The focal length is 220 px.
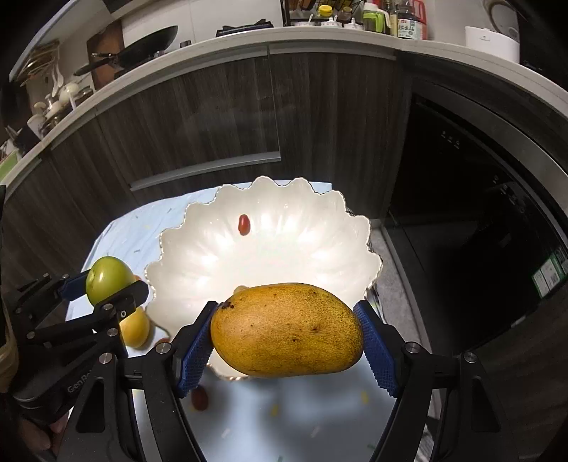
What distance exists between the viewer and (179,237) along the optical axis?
29.7 cm

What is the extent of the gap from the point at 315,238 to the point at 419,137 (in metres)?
0.485

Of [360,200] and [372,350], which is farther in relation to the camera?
[360,200]

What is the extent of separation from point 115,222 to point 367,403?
612 millimetres

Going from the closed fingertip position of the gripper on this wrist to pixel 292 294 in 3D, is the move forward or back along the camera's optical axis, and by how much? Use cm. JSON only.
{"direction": "back", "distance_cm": 3.0}

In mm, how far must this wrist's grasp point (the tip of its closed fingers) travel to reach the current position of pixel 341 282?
147

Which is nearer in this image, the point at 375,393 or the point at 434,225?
the point at 375,393

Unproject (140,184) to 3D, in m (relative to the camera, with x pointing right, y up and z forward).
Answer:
(-0.556, 0.228, 0.667)

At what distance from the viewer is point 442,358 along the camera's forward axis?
6.2 centimetres

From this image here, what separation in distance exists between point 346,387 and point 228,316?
18.2cm

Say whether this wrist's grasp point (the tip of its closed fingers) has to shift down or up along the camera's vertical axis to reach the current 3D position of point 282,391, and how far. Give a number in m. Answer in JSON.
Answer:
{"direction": "down", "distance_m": 0.123}

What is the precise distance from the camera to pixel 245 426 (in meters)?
0.174

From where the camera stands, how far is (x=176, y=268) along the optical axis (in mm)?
281

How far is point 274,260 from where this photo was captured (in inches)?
12.31

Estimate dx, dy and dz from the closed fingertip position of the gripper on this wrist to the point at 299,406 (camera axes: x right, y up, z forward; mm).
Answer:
(12, -135, 58)

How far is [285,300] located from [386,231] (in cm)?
89.2

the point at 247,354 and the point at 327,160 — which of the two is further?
the point at 327,160

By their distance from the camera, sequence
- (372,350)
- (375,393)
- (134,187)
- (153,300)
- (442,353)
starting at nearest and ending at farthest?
1. (372,350)
2. (375,393)
3. (153,300)
4. (442,353)
5. (134,187)

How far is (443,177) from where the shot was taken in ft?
1.419

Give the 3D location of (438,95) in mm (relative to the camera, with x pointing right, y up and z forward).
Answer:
(367, 361, 338)

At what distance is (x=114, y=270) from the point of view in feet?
0.414

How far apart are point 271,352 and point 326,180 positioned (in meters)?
0.727

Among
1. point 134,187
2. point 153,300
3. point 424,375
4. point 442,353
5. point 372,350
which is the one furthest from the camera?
point 134,187

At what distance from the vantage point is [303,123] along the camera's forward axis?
57.7 centimetres

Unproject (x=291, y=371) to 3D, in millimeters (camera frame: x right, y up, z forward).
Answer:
(2, -58, 88)

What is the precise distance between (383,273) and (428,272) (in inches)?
10.38

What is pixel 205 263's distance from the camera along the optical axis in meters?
0.313
